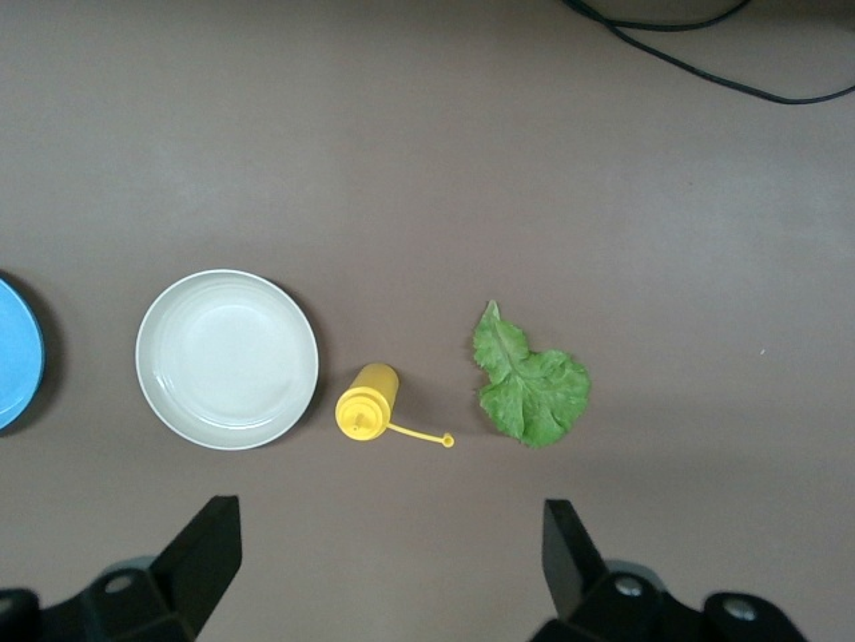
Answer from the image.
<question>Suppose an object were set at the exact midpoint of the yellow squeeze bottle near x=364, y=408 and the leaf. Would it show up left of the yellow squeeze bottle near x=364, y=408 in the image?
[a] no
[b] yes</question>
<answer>a</answer>
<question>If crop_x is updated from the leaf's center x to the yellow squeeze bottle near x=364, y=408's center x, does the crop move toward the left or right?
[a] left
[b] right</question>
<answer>a</answer>
